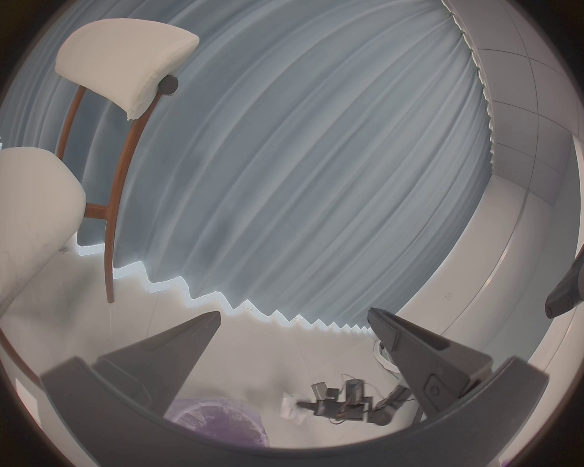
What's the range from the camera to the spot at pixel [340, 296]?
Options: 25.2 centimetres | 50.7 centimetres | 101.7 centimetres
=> 101.7 centimetres
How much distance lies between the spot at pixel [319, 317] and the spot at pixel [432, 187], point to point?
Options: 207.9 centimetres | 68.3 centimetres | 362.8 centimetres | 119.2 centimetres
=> 119.2 centimetres
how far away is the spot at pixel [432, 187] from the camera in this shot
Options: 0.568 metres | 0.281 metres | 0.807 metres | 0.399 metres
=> 0.807 metres
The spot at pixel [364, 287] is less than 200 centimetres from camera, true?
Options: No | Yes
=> Yes
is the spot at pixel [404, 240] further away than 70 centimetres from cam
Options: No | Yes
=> Yes
